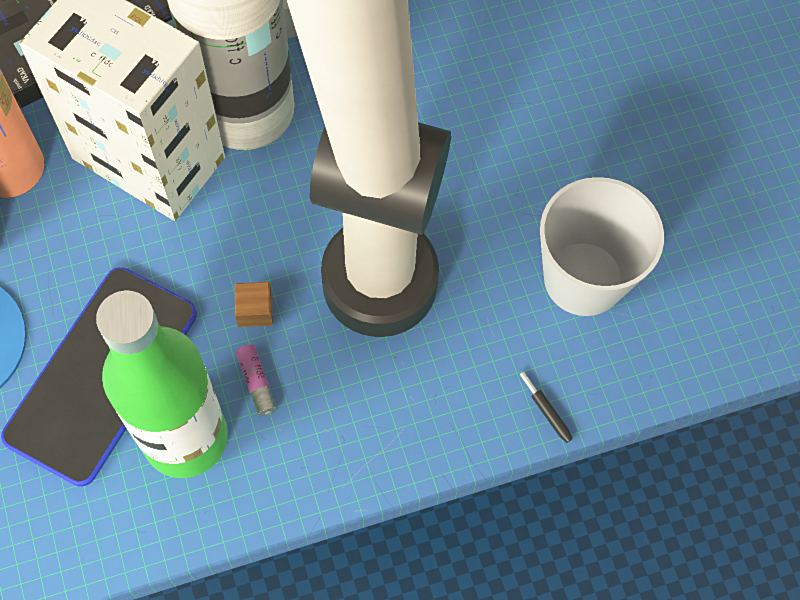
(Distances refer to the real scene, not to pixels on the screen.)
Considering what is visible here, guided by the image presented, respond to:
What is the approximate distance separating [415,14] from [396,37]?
20.10 inches

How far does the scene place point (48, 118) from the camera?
3.224ft

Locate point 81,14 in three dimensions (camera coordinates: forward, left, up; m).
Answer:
(0.832, 0.207, 0.186)

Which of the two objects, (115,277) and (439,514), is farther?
(439,514)

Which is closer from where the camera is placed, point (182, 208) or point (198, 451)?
point (198, 451)

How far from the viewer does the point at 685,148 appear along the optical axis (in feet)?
3.227

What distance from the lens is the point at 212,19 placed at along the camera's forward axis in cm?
81.6

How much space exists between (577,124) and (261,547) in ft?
1.318

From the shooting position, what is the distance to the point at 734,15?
3.379 feet

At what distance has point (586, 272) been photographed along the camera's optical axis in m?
0.939

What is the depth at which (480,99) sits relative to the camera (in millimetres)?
996

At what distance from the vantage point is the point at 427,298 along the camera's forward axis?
899 mm

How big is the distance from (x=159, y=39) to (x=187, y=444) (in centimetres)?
26.1

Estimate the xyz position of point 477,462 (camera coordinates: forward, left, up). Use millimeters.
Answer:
(888, -54, -113)

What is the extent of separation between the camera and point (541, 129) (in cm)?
98.7

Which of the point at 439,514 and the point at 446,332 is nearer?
the point at 446,332
